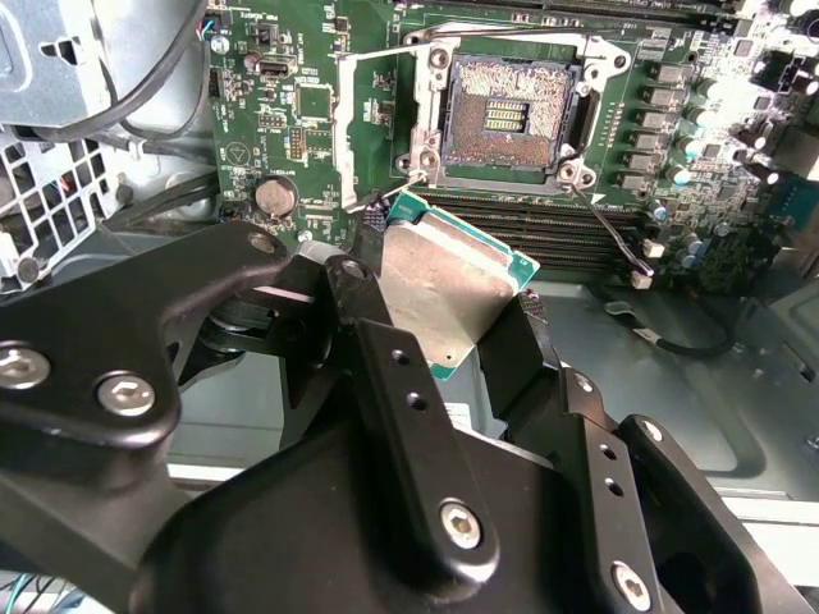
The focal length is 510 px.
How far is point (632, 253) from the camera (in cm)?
27.7
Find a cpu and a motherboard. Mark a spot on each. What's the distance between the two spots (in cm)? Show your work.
Cpu: at (452, 275), depth ≈ 14.1 cm
Motherboard: at (301, 96), depth ≈ 24.1 cm
Gap across the image ≈ 11.1 cm
Depth gap = 24.1 − 14.1 = 10.0 cm
Straight-line distance = √(gap across the image² + depth gap²) = √(11.1² + 10.0²) = 14.9 cm
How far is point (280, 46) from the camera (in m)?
0.228
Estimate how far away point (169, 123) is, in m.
0.263
